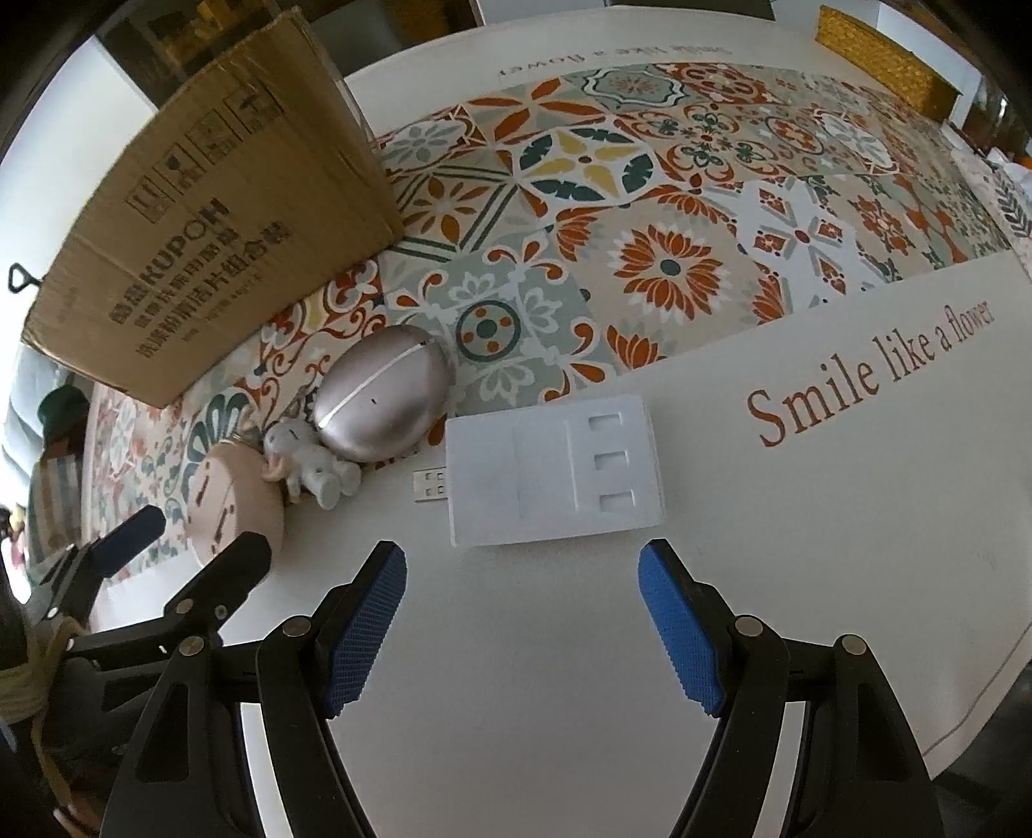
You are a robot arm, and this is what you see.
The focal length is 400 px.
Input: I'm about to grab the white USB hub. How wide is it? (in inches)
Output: 1.9 inches or so.
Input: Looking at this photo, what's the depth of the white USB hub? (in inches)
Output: The white USB hub sits about 5.3 inches away.
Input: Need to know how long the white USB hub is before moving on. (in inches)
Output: Around 2.9 inches, longest side.
